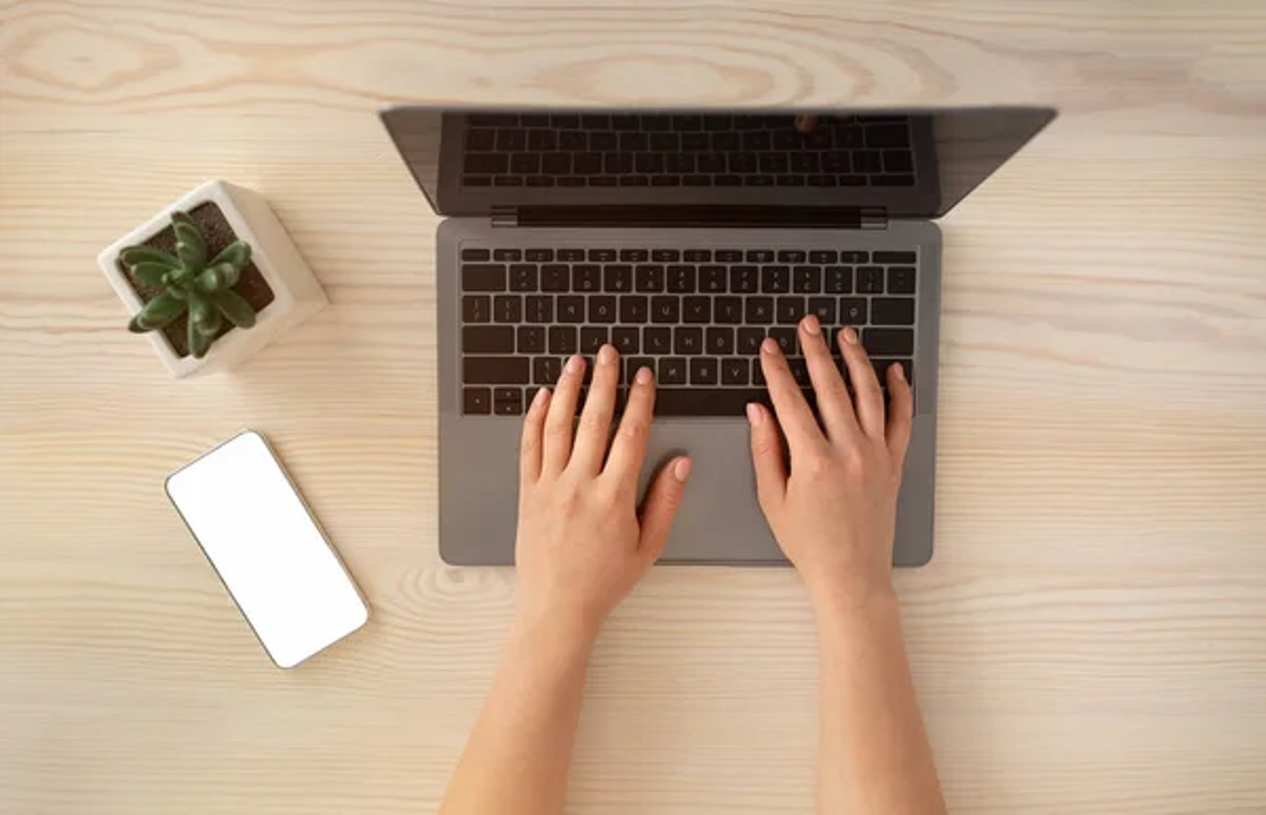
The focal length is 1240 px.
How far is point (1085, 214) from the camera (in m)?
0.74
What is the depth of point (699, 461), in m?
0.74
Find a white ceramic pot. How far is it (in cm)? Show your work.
Position in the image: (264, 258)
Endpoints: (102, 271), (319, 283)
Span in the image = √((319 - 102)² + (283 - 271)²) = 217 px
Actual span ≈ 12.2 cm
Depth = focal length × actual span / span in the image = 1240 × 12.2 / 217 = 69.7 cm
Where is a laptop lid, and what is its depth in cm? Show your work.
Position in the image: (705, 163)
Endpoints: (408, 163), (1053, 112)
Span in the image = √((1053 - 408)² + (163 - 112)²) = 647 px
Actual span ≈ 35.0 cm
Depth = focal length × actual span / span in the image = 1240 × 35.0 / 647 = 67.1 cm
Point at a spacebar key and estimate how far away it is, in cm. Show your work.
Position in the image: (705, 402)
Endpoints: (655, 404), (766, 400)
Span in the image = √((766 - 655)² + (404 - 400)²) = 111 px
Actual span ≈ 6.6 cm
Depth = focal length × actual span / span in the image = 1240 × 6.6 / 111 = 73.7 cm
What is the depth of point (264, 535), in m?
0.74
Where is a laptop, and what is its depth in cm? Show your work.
Position in the image: (680, 283)
Endpoints: (439, 334), (1053, 112)
Span in the image = √((1053 - 439)² + (334 - 112)²) = 653 px
Actual span ≈ 38.1 cm
Depth = focal length × actual span / span in the image = 1240 × 38.1 / 653 = 72.3 cm
